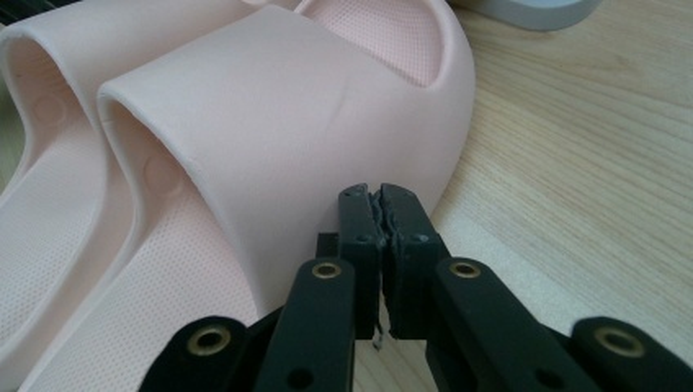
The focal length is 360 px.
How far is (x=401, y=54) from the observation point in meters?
0.145

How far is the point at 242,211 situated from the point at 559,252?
4.28 inches

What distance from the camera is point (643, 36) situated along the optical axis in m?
0.151

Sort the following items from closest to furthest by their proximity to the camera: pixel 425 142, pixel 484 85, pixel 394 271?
pixel 394 271 → pixel 425 142 → pixel 484 85

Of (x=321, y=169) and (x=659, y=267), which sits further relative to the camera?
(x=659, y=267)

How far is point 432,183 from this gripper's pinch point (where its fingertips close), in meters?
0.034

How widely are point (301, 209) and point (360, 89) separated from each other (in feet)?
0.129

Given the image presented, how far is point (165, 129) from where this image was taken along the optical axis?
92mm

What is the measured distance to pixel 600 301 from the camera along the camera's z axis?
115 mm

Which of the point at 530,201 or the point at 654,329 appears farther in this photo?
the point at 530,201

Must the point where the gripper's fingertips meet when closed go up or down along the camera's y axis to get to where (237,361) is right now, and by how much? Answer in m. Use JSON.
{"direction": "down", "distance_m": 0.018}

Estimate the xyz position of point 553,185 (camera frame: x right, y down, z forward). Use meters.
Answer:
(0.079, -0.004, 0.135)

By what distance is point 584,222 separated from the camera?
127 mm

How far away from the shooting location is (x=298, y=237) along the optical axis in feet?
0.302

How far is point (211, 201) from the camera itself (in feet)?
0.285

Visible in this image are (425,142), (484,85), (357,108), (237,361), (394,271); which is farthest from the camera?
(484,85)

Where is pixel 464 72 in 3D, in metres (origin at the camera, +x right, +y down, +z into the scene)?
(0.044, -0.045, 0.131)

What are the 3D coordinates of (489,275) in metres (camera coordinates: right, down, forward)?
(0.028, 0.015, 0.069)

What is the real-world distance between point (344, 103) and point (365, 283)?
0.049 m

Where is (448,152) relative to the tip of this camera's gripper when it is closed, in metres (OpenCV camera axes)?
(0.030, -0.023, 0.021)

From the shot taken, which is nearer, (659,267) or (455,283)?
(455,283)

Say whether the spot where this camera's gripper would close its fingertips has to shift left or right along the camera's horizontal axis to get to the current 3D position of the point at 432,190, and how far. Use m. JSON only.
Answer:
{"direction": "right", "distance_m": 0.024}

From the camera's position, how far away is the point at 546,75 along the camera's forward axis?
15.6cm

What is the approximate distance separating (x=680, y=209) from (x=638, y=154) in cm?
2.4

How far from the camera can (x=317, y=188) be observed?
93mm

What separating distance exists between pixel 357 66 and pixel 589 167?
0.097 meters

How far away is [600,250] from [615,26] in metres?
0.105
